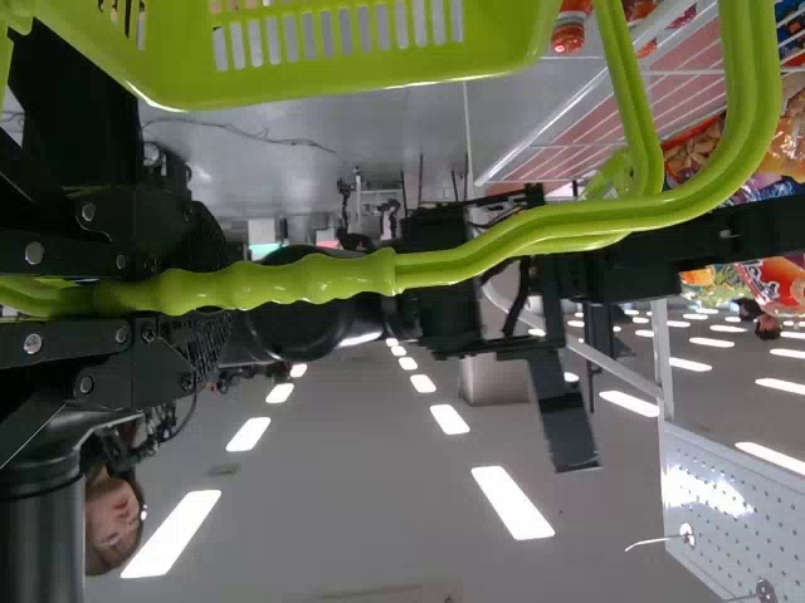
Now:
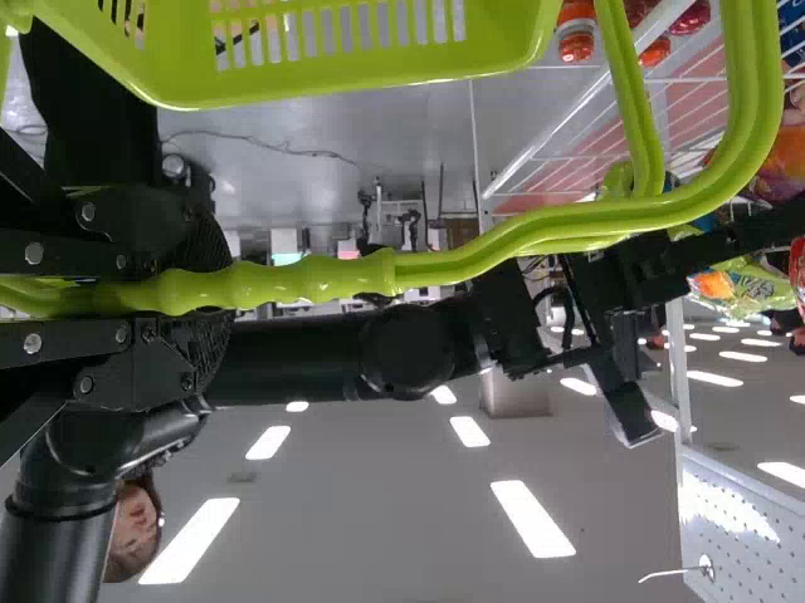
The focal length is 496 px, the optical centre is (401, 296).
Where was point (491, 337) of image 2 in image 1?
moved
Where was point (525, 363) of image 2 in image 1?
moved
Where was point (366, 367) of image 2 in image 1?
moved
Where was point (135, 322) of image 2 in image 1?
on the gripper
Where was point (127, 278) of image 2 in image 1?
on the gripper
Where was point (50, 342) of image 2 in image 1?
on the gripper
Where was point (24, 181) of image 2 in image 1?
on the gripper
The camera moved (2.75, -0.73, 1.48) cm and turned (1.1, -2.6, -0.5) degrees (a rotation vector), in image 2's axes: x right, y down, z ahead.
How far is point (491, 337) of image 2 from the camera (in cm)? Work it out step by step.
In image 1: it moved, so can't triangulate
Estimated depth ≈ 38.0 cm
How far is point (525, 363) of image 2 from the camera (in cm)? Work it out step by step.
In image 1: it moved, so can't triangulate
Estimated depth ≈ 37.1 cm
